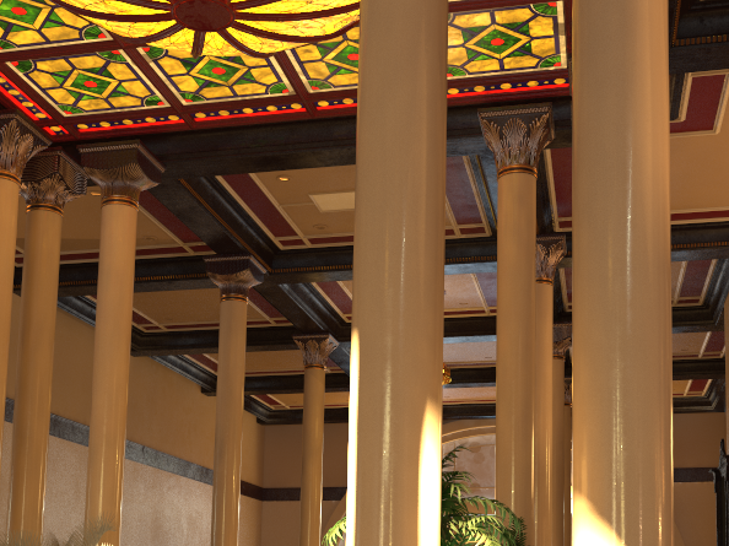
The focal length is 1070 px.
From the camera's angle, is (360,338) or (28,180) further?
(28,180)

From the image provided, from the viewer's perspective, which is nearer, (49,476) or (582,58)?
(582,58)

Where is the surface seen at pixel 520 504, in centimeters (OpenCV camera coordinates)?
(139, 200, 909)

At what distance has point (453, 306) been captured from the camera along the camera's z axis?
17354mm

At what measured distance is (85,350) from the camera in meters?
17.9

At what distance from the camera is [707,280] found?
52.0ft

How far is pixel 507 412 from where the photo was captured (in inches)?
369

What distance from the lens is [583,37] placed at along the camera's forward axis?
13.6ft

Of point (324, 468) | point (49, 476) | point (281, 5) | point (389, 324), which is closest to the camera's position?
point (389, 324)

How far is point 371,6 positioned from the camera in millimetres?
4360

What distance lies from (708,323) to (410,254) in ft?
46.6

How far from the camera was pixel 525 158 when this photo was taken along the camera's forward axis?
396 inches

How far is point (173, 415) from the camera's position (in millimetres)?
21291

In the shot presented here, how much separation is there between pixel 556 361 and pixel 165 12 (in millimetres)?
10426

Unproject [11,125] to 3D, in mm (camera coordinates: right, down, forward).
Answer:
(-3266, -1317, 10265)

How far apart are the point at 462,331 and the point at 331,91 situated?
8.20 m

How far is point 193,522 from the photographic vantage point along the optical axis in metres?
21.9

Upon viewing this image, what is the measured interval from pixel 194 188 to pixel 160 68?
2307 millimetres

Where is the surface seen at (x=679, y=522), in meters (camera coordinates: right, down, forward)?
(7.38, 5.71, 24.07)

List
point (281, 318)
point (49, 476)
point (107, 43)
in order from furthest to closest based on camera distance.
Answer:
point (281, 318), point (49, 476), point (107, 43)

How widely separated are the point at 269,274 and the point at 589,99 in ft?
36.3

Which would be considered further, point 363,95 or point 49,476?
point 49,476

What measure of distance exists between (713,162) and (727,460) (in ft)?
13.5
